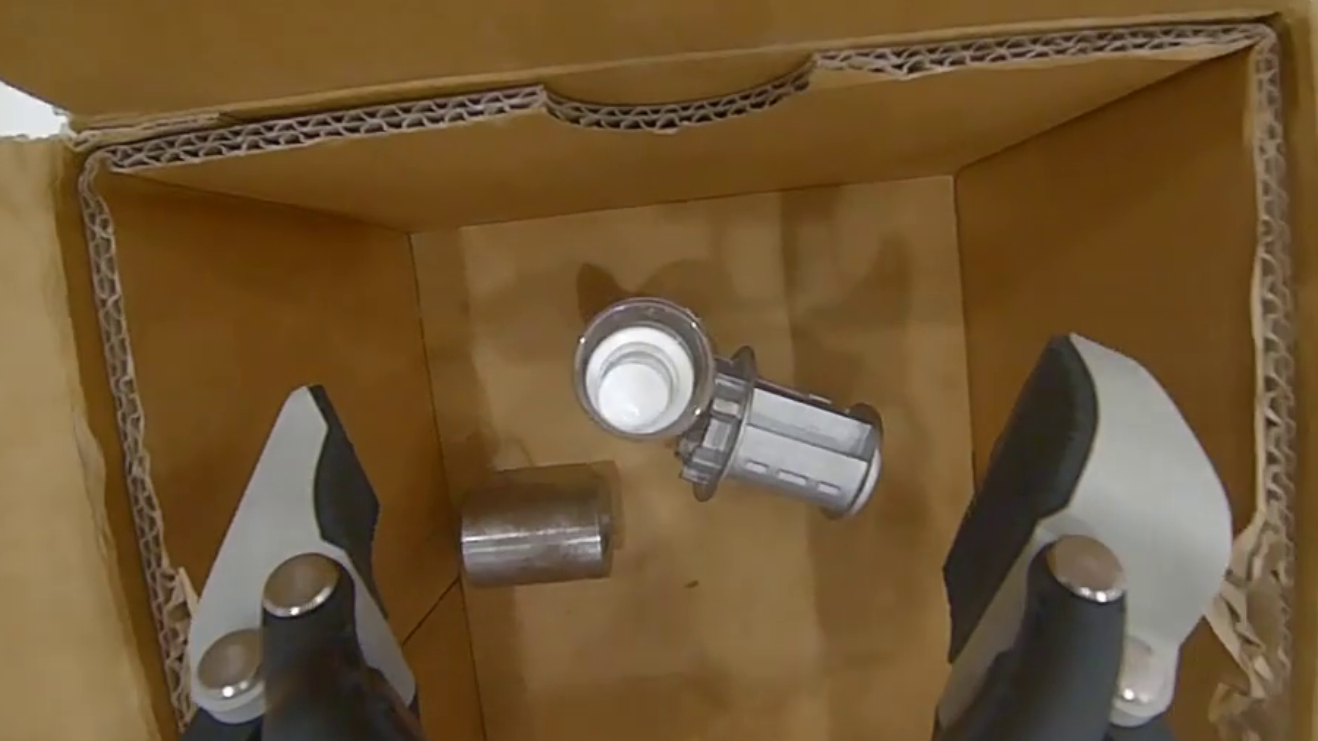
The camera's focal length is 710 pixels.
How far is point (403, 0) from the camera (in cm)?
10.0
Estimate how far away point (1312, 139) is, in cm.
12.8
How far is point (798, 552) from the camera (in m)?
0.29
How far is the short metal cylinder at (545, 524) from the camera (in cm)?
25.0
